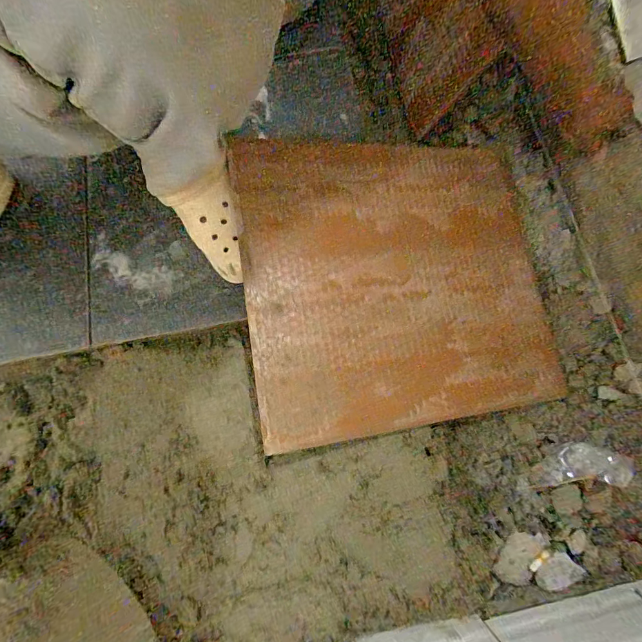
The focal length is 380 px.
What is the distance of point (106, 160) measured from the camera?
525mm

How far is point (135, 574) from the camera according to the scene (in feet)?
1.356

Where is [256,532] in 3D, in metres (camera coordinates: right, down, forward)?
(-0.072, 0.236, 0.423)

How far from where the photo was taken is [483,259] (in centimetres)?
52.9

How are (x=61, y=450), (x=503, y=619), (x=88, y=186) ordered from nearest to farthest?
(x=503, y=619) → (x=61, y=450) → (x=88, y=186)

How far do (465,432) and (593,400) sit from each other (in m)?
0.177

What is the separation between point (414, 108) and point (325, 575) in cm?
65.8

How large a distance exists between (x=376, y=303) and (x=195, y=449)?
10.93 inches

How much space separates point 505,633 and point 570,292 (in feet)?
1.418

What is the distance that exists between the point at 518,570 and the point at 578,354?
0.945 ft

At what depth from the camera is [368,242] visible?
19.13 inches

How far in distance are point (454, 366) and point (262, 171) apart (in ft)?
1.120

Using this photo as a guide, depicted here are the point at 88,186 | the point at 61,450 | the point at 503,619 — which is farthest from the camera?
the point at 88,186

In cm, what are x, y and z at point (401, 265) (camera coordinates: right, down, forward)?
(10.4, -7.1, 49.0)

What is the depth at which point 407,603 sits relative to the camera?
0.416 meters

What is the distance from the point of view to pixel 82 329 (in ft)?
1.584

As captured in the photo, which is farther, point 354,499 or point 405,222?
point 405,222

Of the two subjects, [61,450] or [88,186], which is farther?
[88,186]

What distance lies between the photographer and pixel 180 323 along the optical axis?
0.488m

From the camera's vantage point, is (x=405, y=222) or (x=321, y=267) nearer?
(x=321, y=267)

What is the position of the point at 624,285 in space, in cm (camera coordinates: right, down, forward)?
(43.2, -5.1, 53.9)

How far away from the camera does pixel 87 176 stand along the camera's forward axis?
1.734ft

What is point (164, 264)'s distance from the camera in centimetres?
50.2
